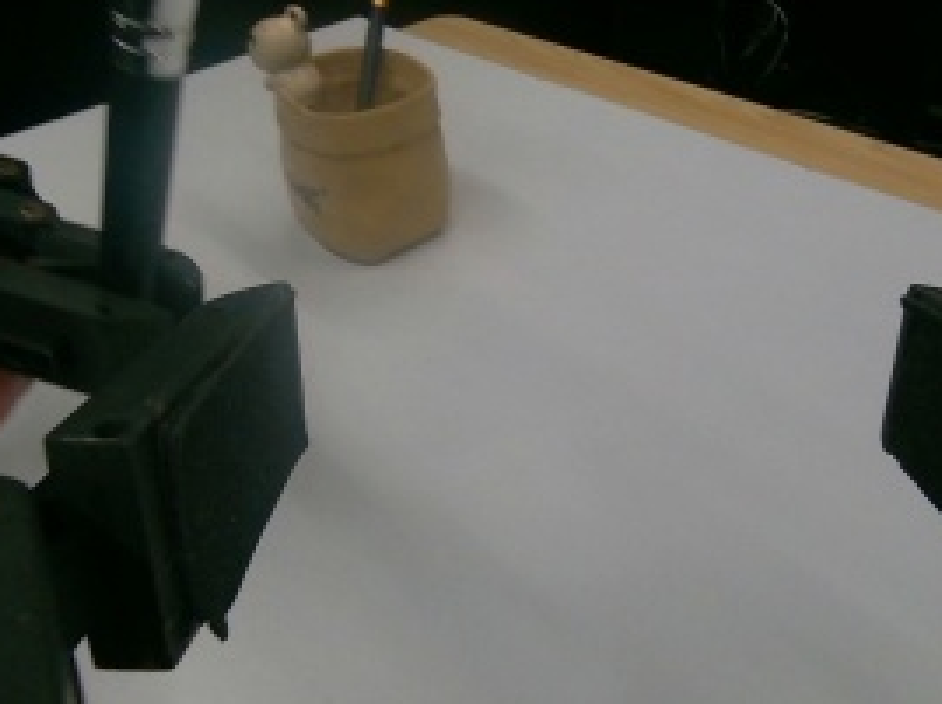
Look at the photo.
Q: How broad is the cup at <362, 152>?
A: 2.7 inches
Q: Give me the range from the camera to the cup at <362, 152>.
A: 12.5 inches
